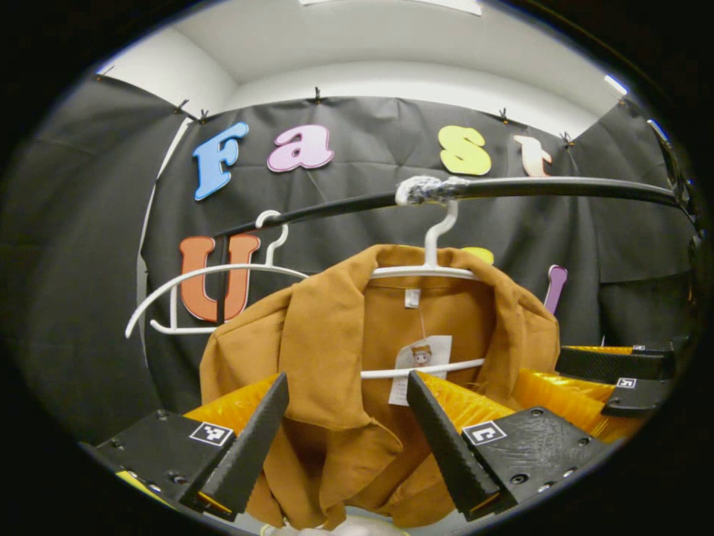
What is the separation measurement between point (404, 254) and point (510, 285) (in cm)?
9.9

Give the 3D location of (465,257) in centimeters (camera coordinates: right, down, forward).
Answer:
(9.5, -1.1, 19.3)

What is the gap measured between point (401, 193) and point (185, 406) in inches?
41.62

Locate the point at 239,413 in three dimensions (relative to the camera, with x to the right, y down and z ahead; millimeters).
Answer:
(-54, 77, 81)

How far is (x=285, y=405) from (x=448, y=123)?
2.962 feet

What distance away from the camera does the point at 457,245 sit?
0.587 m

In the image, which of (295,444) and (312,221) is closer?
(295,444)

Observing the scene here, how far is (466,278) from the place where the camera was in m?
0.187

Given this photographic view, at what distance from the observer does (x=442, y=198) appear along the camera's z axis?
18.0 cm

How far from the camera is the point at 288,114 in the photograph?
68.5cm

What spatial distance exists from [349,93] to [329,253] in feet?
2.392

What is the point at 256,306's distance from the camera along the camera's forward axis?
167mm

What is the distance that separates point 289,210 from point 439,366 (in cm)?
59.6

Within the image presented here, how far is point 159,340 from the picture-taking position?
1.929 ft

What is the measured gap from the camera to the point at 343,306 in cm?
16.5

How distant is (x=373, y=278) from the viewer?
0.632ft

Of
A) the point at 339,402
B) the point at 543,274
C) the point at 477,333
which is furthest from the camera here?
the point at 543,274

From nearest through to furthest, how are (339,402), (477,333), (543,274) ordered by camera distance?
(339,402) → (477,333) → (543,274)

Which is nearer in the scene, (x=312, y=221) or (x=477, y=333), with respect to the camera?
(x=477, y=333)

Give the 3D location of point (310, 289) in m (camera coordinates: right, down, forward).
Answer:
(-0.033, 0.018, 0.166)

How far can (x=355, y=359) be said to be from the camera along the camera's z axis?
6.03 inches

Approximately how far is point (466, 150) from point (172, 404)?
1492 millimetres
